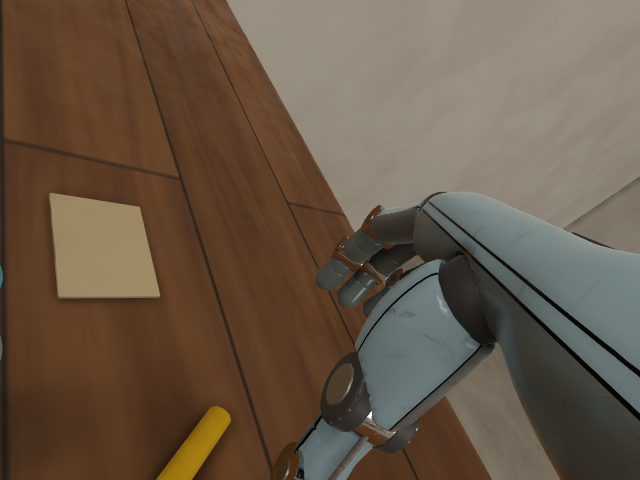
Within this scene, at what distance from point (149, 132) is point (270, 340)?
0.693 feet

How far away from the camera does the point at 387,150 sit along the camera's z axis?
160.6cm

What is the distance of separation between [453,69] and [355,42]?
440 mm

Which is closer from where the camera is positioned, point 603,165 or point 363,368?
point 363,368

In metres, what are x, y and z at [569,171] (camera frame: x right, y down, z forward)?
(1.604, -0.440, 2.558)

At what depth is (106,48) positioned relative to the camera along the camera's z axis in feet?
1.277

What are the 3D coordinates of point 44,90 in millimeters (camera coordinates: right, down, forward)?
(-208, -113, 300)

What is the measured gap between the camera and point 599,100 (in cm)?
196.8

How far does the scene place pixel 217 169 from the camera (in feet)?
1.244

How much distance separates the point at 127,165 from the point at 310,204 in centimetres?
20.1

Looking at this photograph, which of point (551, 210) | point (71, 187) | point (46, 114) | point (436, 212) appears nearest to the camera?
point (436, 212)

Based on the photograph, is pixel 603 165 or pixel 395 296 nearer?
pixel 395 296

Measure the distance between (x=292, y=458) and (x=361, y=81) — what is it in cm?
127.8

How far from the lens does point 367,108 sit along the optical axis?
1368mm

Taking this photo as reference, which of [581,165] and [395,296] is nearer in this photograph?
[395,296]

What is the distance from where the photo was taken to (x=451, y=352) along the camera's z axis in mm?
101

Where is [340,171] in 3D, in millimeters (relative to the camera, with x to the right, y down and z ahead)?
(82, -274, 1594)

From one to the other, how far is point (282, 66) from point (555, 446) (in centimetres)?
116.9

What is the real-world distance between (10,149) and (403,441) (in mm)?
281

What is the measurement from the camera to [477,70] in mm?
1435

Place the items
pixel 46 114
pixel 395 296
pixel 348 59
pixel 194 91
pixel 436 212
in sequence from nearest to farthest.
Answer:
pixel 395 296
pixel 436 212
pixel 46 114
pixel 194 91
pixel 348 59

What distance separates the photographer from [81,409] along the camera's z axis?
18.5 centimetres

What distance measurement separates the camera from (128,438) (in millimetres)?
190
